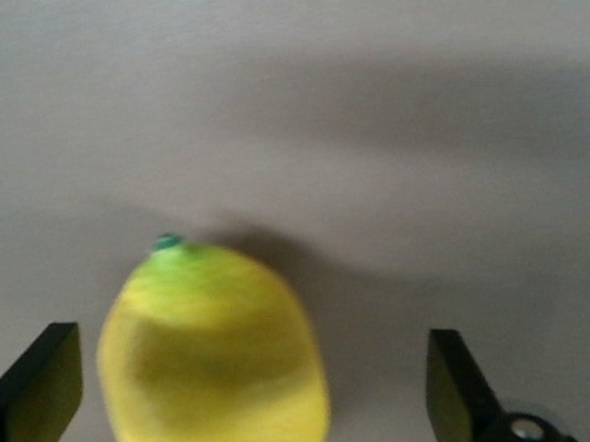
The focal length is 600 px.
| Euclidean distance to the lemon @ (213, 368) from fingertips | 0.019 m. |
